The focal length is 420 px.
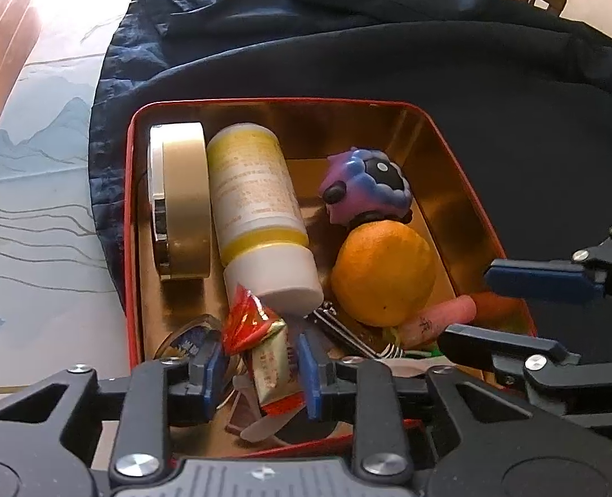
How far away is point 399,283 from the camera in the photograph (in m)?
0.19

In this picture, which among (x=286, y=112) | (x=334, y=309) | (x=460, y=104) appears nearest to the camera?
(x=334, y=309)

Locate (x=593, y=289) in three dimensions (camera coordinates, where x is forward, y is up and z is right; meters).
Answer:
(0.150, -0.018, 0.125)

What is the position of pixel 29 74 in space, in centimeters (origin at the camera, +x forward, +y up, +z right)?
(28.9, 15.4, -23.9)

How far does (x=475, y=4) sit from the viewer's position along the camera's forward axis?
1.437 feet

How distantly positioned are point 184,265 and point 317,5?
0.37 metres

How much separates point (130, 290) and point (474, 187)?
27.5 centimetres

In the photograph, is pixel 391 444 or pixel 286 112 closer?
pixel 391 444

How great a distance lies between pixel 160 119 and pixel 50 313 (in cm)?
12.3

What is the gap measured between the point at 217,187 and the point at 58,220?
0.11 m

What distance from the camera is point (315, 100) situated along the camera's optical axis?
23.8 centimetres

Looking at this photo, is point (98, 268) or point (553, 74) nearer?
point (98, 268)

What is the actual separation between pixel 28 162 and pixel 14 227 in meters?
0.06

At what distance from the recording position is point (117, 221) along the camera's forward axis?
22.7cm

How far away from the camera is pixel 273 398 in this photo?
0.14 m

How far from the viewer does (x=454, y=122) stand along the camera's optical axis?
14.18 inches

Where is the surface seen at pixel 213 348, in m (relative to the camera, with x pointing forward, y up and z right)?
(0.123, -0.030, -0.027)

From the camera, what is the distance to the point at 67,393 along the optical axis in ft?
0.26

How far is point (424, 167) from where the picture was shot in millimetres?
264

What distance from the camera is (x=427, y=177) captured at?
0.26 m

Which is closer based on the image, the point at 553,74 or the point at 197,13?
the point at 197,13

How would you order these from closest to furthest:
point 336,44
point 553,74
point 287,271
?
1. point 287,271
2. point 336,44
3. point 553,74

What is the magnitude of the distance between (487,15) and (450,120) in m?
0.22
